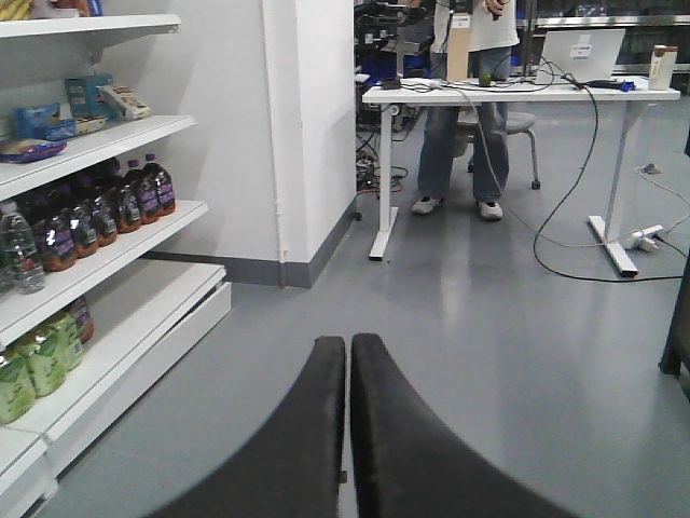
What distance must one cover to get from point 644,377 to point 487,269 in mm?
797

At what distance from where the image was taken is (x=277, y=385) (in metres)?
1.60

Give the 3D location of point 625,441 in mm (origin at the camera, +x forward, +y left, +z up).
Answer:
(1367, -721, -509)

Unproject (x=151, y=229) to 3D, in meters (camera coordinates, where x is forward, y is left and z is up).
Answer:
(1.661, 0.594, 0.041)

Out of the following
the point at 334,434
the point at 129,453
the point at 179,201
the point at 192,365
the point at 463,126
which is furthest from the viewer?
the point at 463,126

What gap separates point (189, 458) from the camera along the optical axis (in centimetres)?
134.5

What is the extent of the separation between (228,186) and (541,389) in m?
1.32

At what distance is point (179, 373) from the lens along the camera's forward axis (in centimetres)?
166.6

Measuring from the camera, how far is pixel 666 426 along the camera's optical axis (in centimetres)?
141.3

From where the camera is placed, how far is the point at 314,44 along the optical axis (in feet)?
6.54

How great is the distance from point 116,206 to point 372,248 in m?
1.24

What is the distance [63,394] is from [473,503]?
1.49m

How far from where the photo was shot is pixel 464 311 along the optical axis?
1978 millimetres

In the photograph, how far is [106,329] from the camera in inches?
62.91

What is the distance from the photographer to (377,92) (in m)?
2.24

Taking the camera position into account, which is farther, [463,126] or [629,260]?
[463,126]

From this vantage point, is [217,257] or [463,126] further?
[463,126]

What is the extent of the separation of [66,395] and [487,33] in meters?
2.21

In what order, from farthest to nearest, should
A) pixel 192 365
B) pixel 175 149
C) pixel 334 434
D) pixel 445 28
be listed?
pixel 445 28 → pixel 175 149 → pixel 192 365 → pixel 334 434

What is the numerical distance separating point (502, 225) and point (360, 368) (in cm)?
280.7

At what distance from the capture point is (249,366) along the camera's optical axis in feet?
5.55

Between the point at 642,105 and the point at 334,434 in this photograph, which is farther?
the point at 642,105

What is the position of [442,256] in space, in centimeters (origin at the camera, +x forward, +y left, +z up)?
(243.3, -45.5, -6.4)
